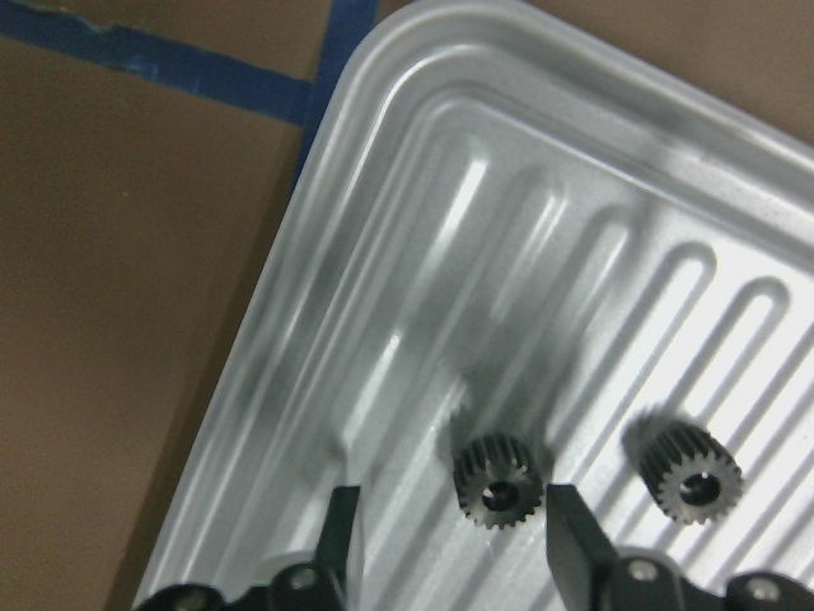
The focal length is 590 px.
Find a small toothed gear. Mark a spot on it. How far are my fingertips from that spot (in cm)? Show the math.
Where the fingertips would meet: at (453, 518), depth ~ 16.0 cm
Small toothed gear: at (499, 483), depth ~ 14.7 cm
Ahead = object depth - fingertip depth = 14.7 - 16.0 = -1.3 cm
Right of the fingertips ~ 1.0 cm
Down from the fingertips ~ -1.4 cm
Distance = sqrt(ahead**2 + right**2 + down**2) = sqrt((-1.3)**2 + 1.0**2 + (-1.4)**2) = 2.2 cm
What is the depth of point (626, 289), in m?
0.140
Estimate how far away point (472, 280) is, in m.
0.141
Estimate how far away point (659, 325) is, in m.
0.142
